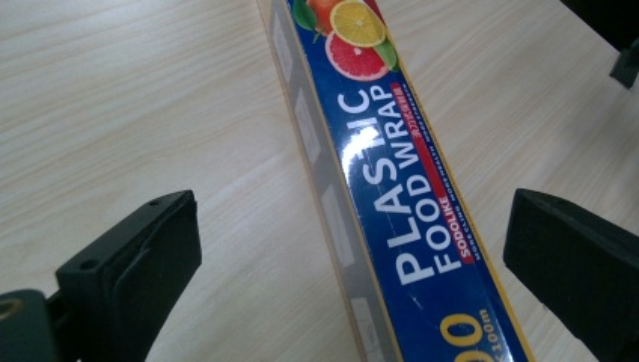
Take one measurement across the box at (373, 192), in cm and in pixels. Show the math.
Actual size ≈ 6.3 cm
Edge pixels: (323, 215), (444, 161)
Size in the image = sqrt((444 - 323)^2 + (215 - 161)^2) = 133 px
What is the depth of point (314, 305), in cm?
16.1
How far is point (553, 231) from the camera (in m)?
0.076
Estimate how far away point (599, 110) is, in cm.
26.3
